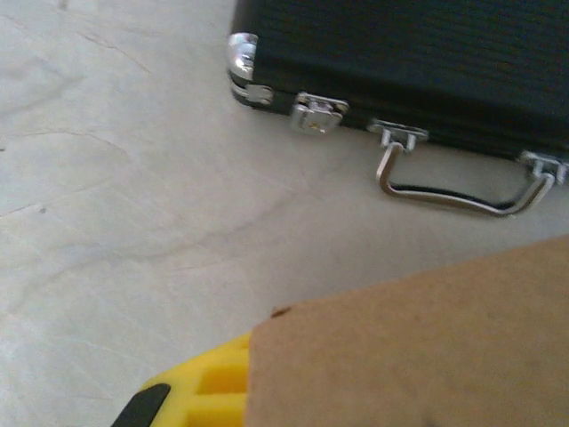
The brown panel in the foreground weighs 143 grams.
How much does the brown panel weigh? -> 143 grams
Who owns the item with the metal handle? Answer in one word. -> Unknown
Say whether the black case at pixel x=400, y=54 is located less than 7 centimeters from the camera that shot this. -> no
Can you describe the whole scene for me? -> A black case with silver latches, a metal corner and a handle lies on a pale, marbled surface. In the foreground, a plain brown cardboard-like panel covers the lower right, with a yellow and black part sticking out beside it at the bottom.
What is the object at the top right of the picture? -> A black hard case
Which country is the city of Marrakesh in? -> Morocco
